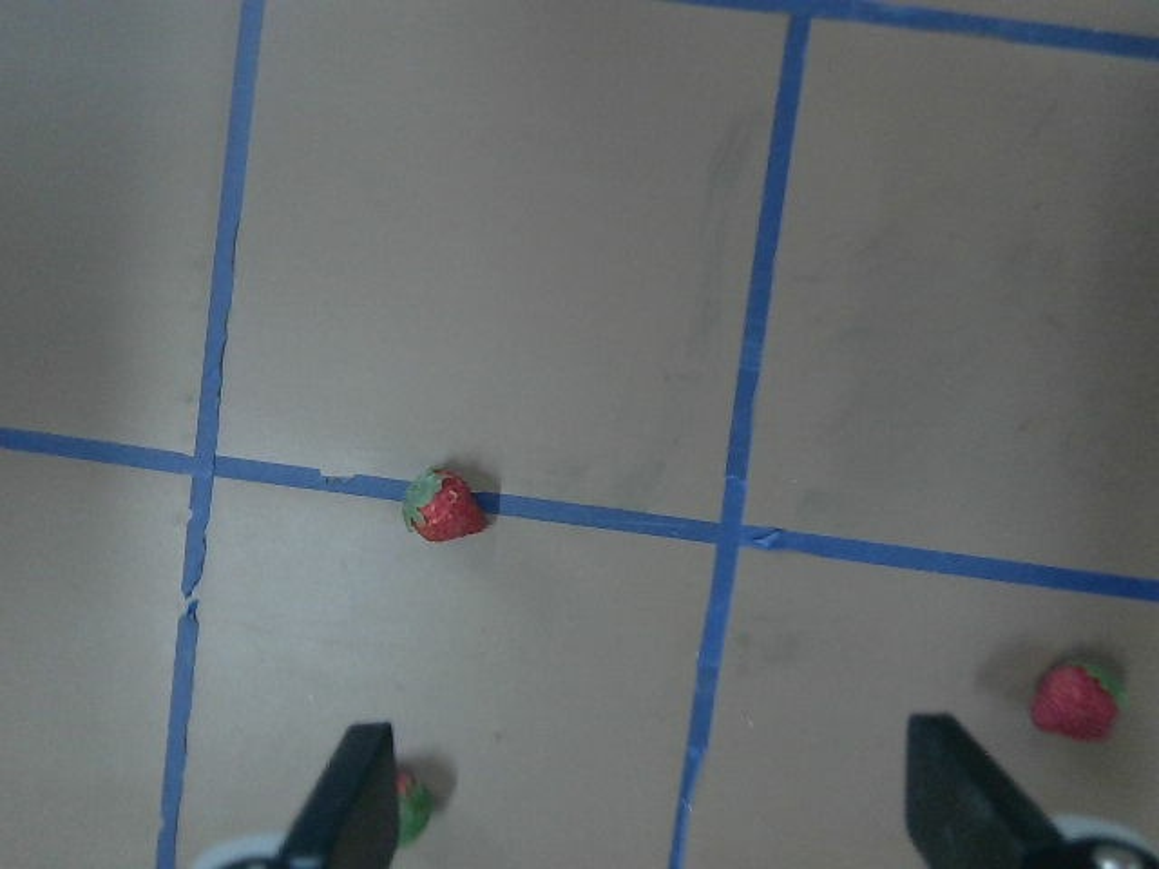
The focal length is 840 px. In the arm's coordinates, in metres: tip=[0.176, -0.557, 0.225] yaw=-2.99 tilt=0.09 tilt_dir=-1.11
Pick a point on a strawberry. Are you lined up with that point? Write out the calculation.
Strawberry: pixel (440, 507)
Where the gripper would land: (628, 555)
Offset right in the image ≈ -0.079 m
Offset up in the image ≈ 0.025 m
Image right, in the arm's axes = (cos(yaw), sin(yaw)) = (cos(-2.99), sin(-2.99)) = (-0.989, -0.151)
Image up, in the arm's axes = (-sin(yaw), cos(yaw)) = (0.151, -0.989)
Move = offset right * image right + offset up * image up = -0.079 * (-0.989, -0.151) + 0.025 * (0.151, -0.989) = (0.082, -0.013) m
Target = tip + move = (0.176, -0.557) + (0.082, -0.013) = (0.258, -0.570) m
Distance to move = sqrt(0.082^2 + (-0.013)^2) = 0.083 m
Lined up (within 0.02 m)? 0.083 >= 0.02, so no
